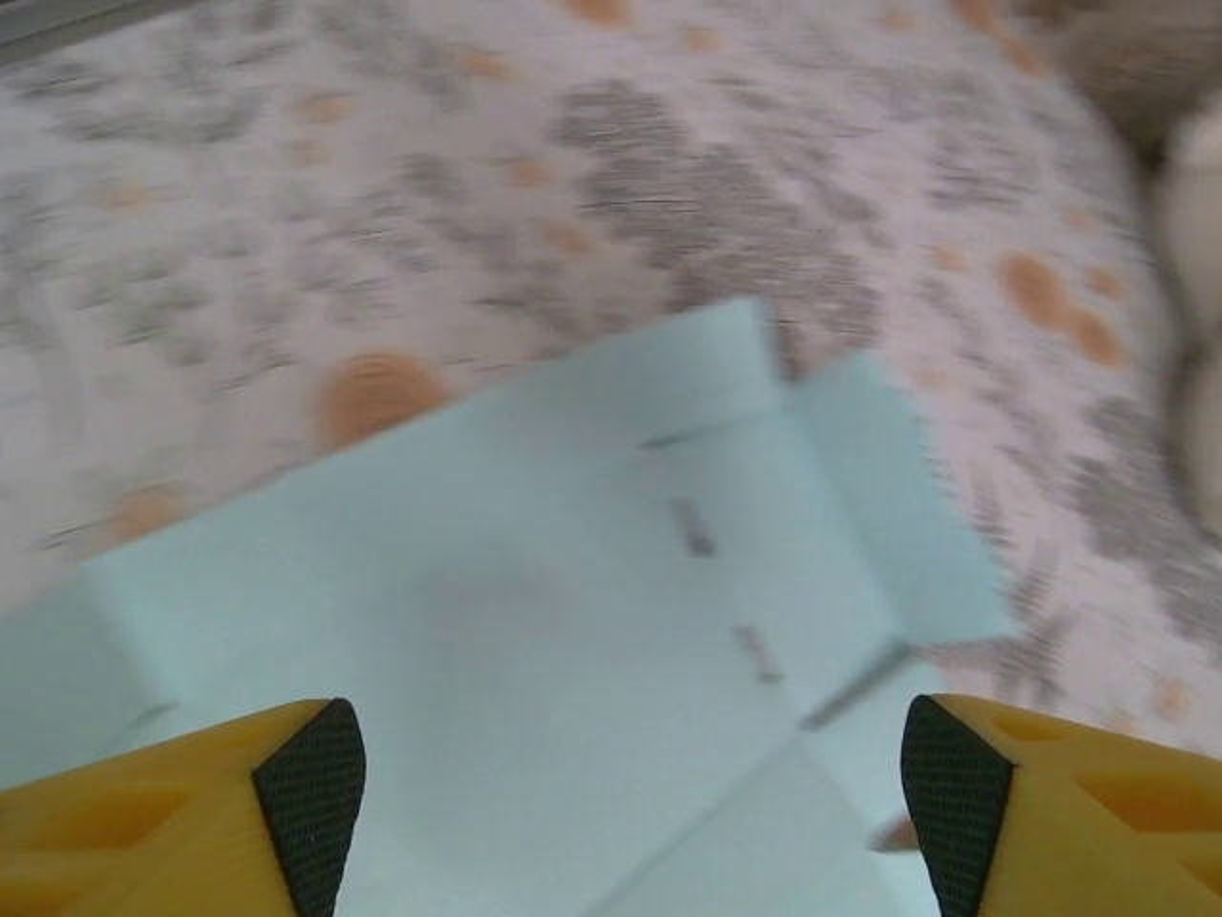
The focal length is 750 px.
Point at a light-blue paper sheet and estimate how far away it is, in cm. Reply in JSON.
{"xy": [527, 574], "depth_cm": 21.9}
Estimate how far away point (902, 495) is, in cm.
23.1
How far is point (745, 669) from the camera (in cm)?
23.6
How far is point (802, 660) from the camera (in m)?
0.24
